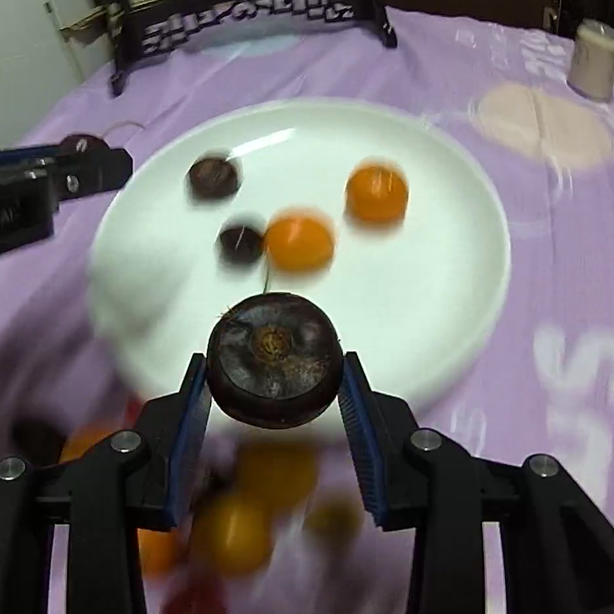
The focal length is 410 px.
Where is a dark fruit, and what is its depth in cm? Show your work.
Position in the image: (212, 175)
Edge pixels: (188, 178), (238, 178)
Size in pixels = 238 − 188 = 50 px
Real size ≈ 3.7 cm
Depth = focal length × real size ÷ size in pixels = 410 × 3.7 ÷ 50 = 30.3 cm
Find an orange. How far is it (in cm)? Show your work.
Position in the image: (376, 190)
Edge pixels: (346, 193), (408, 193)
Size in pixels = 408 − 346 = 62 px
Real size ≈ 3.8 cm
Depth = focal length × real size ÷ size in pixels = 410 × 3.8 ÷ 62 = 25.1 cm
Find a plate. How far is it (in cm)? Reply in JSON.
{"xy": [416, 294], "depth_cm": 22.0}
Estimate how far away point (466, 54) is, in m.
0.428
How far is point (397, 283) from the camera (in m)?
0.227
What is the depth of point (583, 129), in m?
0.305
